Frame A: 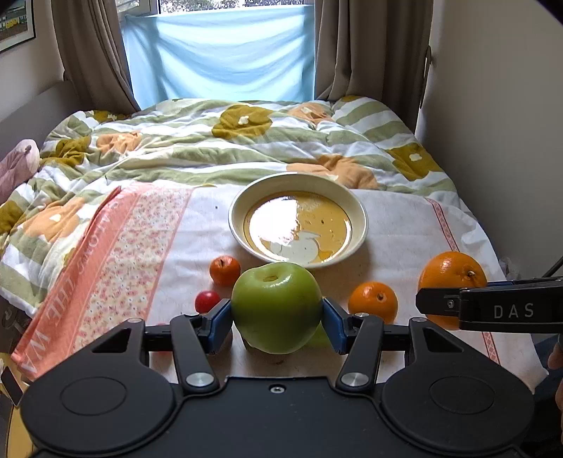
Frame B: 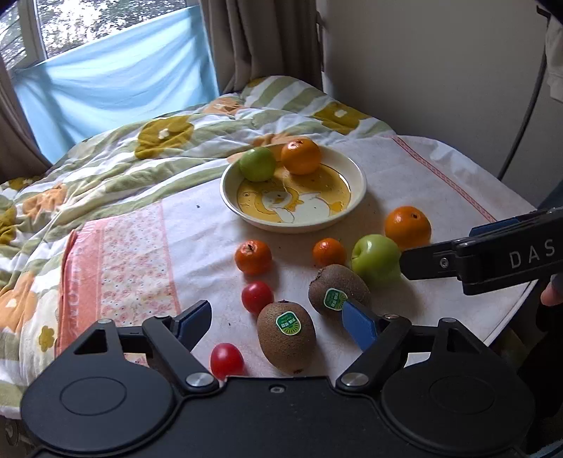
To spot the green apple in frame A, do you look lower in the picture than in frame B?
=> yes
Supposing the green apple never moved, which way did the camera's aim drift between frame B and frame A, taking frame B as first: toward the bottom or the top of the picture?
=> the top
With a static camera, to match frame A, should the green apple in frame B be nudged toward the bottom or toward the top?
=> toward the bottom
